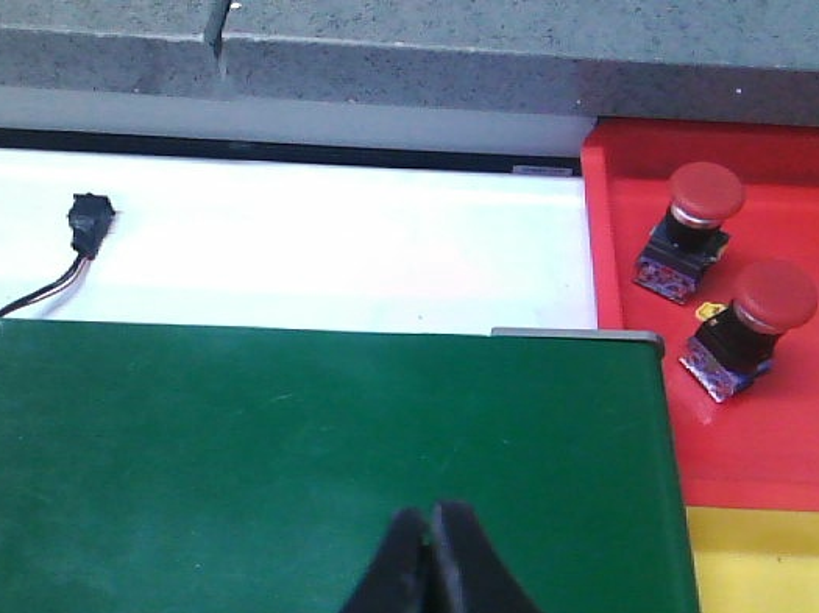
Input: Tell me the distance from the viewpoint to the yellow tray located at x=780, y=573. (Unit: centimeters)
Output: ~36.1 centimeters
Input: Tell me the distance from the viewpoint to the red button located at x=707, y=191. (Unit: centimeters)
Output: ~38.5 centimeters
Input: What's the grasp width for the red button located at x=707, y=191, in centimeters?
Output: ~3.7 centimeters
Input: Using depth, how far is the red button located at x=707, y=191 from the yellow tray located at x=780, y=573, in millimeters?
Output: ~187 millimeters
